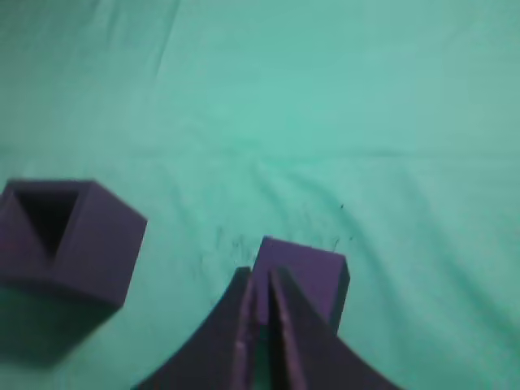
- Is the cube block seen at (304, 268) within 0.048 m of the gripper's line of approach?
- no
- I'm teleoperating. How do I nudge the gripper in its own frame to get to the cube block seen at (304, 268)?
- 0.030 m to the right, 0.079 m down, 0.102 m forward
